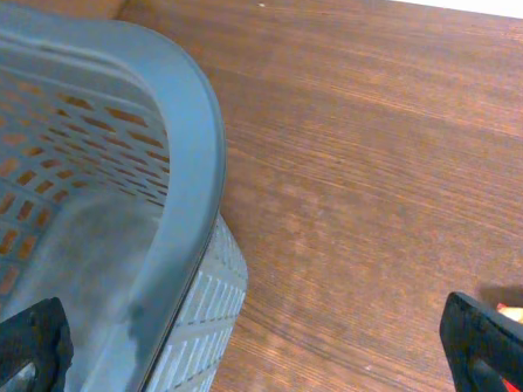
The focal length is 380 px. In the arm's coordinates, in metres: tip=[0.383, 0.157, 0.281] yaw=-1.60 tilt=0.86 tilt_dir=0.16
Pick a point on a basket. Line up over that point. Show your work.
Basket: at (174, 110)
Going straight down, the gripper lands at: (321, 330)
Offset right in the image ≈ -0.027 m
Offset up in the image ≈ 0.063 m
Image right, in the arm's axes = (cos(yaw), sin(yaw)) = (cos(-1.60), sin(-1.60)) = (-0.029, -1.000)
Image up, in the arm's axes = (-sin(yaw), cos(yaw)) = (1.000, -0.029)
Move = offset right × image right + offset up × image up = -0.027 × (-0.029, -1.000) + 0.063 × (1.000, -0.029) = (0.064, 0.025) m
Target = tip + move = (0.383, 0.157) + (0.064, 0.025) = (0.447, 0.182) m
Distance to move = √(0.064² + 0.025²) = 0.069 m
Lined up before the move (within 0.02 m)? 0.069 ≥ 0.02, so no
